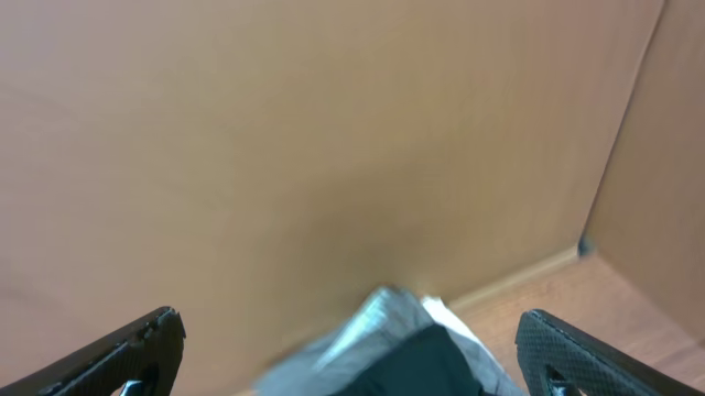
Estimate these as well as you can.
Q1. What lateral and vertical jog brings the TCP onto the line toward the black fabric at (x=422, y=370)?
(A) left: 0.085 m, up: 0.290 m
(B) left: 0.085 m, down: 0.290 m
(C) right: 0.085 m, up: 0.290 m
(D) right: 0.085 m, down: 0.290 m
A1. D

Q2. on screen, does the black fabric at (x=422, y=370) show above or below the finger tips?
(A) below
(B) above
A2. A

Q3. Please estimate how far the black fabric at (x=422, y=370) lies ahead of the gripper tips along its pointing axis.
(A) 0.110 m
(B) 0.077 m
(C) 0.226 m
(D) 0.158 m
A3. C

